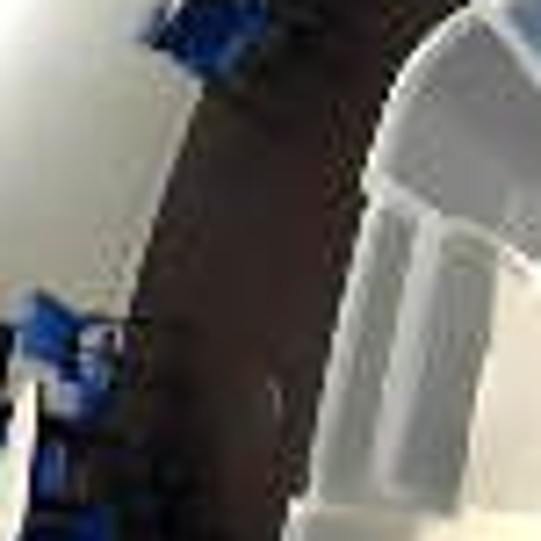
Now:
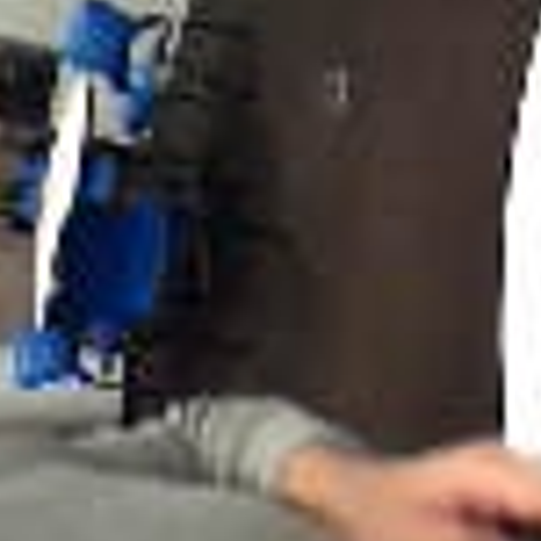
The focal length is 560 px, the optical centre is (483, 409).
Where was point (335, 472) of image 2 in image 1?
out of view
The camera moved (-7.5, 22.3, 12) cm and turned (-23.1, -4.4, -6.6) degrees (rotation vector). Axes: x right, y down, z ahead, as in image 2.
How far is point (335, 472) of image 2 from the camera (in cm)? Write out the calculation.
Same point in image 1: out of view, so can't triangulate
Depth by eye ≈ 30.9 cm
